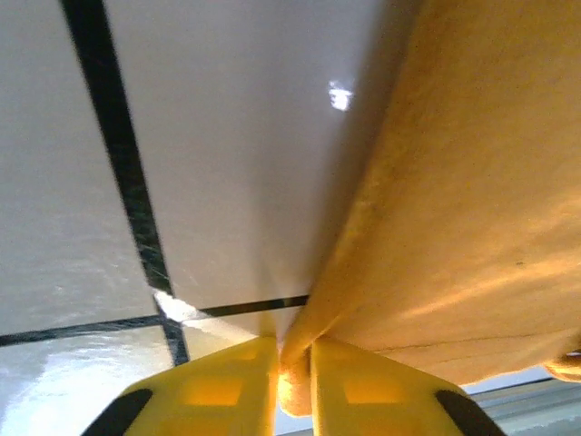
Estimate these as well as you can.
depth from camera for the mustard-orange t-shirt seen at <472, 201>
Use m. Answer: 0.07 m
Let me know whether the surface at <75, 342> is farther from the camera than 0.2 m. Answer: No
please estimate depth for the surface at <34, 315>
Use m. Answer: 0.06 m
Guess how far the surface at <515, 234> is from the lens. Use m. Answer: 0.08 m
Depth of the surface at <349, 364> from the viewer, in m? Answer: 0.07 m
